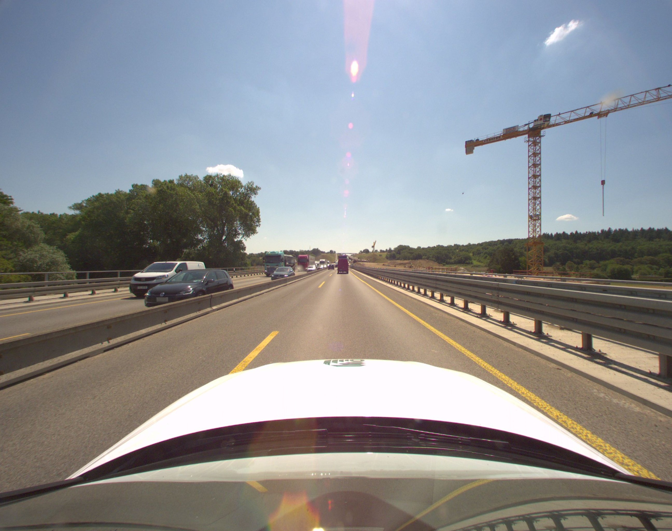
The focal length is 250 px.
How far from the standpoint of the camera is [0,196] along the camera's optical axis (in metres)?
44.9

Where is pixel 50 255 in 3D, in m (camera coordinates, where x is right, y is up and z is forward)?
(-49.44, 1.43, 42.80)

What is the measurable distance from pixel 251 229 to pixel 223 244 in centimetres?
692

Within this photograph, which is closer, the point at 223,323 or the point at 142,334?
the point at 142,334

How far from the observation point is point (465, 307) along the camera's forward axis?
26.8ft

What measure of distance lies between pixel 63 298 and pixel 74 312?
5.07 metres

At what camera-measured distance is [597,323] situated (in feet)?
12.4

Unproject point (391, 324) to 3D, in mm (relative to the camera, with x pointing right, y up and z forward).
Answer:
(1311, -1544, 6536)

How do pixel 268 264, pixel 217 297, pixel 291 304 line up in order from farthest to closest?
pixel 268 264 > pixel 291 304 > pixel 217 297

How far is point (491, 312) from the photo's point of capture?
24.5 feet

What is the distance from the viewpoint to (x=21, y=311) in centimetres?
921

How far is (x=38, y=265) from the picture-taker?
40972 mm

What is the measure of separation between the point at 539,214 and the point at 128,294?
71.8m

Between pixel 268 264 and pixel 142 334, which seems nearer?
pixel 142 334

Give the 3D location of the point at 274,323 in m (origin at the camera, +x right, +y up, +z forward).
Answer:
(-1.78, -1.57, 6.72)

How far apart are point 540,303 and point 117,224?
9276cm

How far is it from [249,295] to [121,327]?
22.5 ft

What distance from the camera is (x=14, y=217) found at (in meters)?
39.2

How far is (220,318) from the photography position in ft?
24.4

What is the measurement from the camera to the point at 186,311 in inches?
282

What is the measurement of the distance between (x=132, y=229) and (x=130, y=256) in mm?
10281

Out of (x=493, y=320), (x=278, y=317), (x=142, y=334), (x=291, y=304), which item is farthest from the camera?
(x=291, y=304)

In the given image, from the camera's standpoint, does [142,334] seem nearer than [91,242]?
Yes
